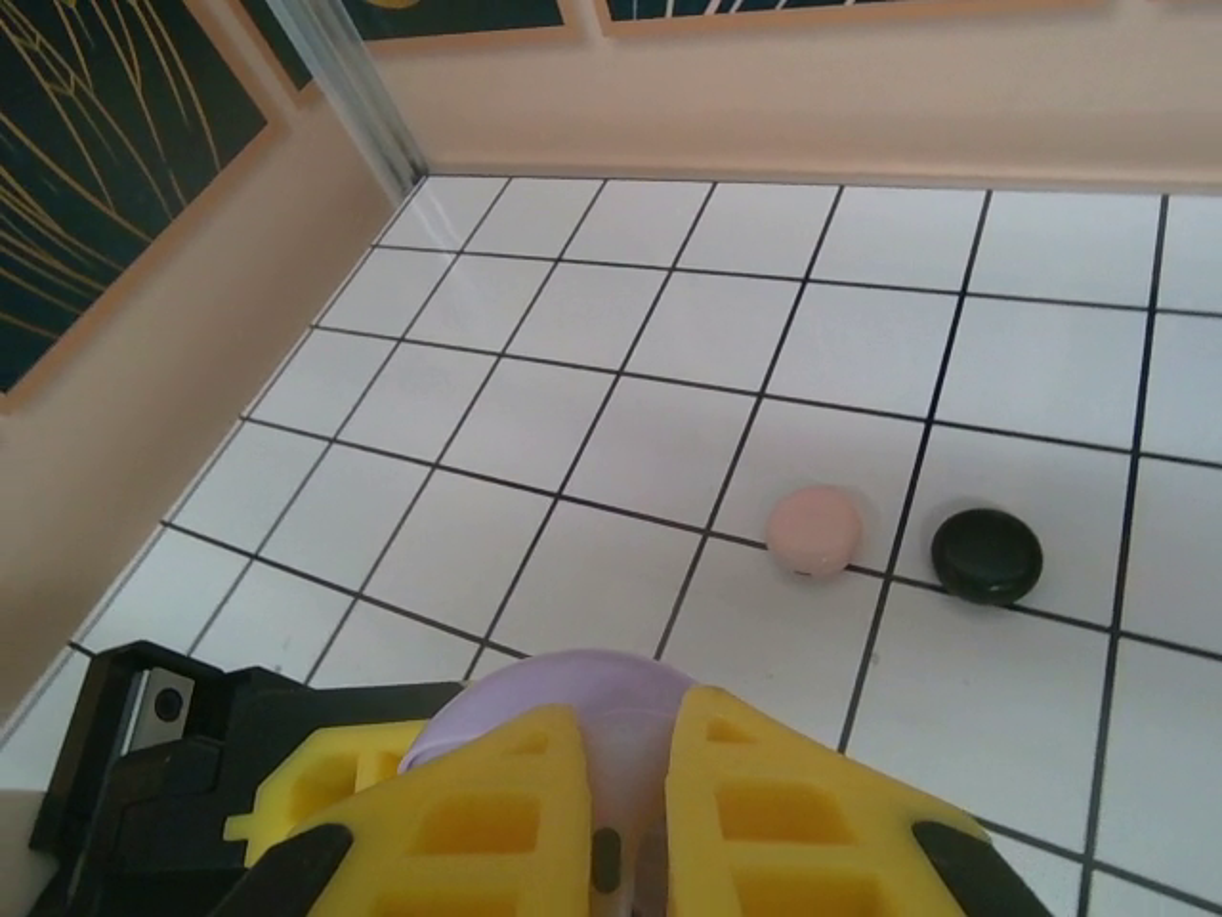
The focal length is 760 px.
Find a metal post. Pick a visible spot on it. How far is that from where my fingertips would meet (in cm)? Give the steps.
Where the fingertips would meet: at (627, 744), depth ≈ 9.3 cm
Metal post: at (344, 77), depth ≈ 69.4 cm
Forward = object depth - fingertip depth = 69.4 - 9.3 = 60.1 cm
Right of the fingertips ≈ -24.9 cm
Down from the fingertips ≈ -39.5 cm
Straight-line distance = √(forward² + right² + down²) = √(60.1² + (-24.9)² + (-39.5)²) = 76.1 cm
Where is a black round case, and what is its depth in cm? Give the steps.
Location: (988, 553)
Edge pixels: (987, 509), (987, 604)
Size in the image = 604 - 509 = 95 px
True size ≈ 4.7 cm
Depth = focal length · true size / size in the image = 760 · 4.7 / 95 = 37.6 cm
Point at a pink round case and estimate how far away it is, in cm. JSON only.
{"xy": [818, 532], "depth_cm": 39.0}
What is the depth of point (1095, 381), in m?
0.411
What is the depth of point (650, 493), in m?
0.455
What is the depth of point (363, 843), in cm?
6.1
